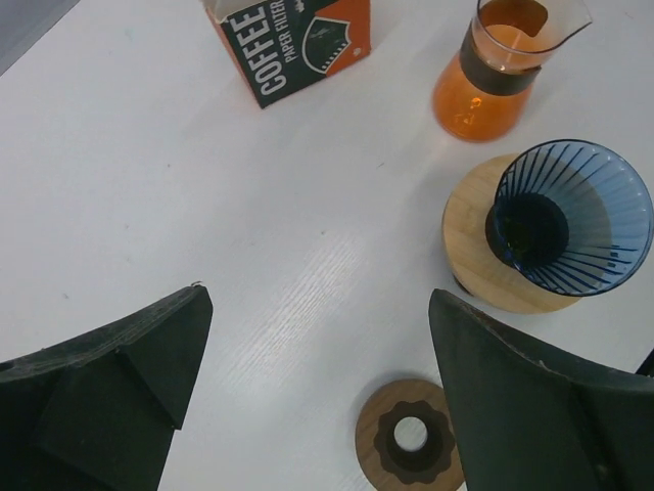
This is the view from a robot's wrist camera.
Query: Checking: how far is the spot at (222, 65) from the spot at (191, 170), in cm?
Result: 12.3 centimeters
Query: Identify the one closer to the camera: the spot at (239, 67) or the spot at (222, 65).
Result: the spot at (239, 67)
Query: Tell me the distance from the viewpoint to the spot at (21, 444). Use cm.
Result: 6.1 centimeters
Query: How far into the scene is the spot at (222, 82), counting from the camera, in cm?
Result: 43.1 centimeters
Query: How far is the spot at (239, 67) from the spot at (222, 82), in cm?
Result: 9.1 centimeters
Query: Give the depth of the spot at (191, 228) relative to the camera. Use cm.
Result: 40.5 centimeters
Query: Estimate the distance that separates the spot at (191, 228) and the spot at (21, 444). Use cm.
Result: 36.0 centimeters
